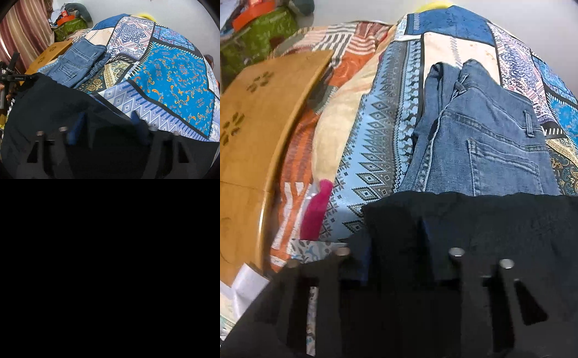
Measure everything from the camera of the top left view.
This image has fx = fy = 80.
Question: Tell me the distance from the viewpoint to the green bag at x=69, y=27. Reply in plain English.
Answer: The green bag at x=69, y=27 sits 91.0 cm from the camera.

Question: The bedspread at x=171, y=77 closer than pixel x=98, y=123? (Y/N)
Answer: N

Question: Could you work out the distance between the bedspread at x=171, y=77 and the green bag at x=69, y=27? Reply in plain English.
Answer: The actual distance between the bedspread at x=171, y=77 and the green bag at x=69, y=27 is close to 140.6 cm.

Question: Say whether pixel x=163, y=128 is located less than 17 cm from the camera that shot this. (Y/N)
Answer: Y

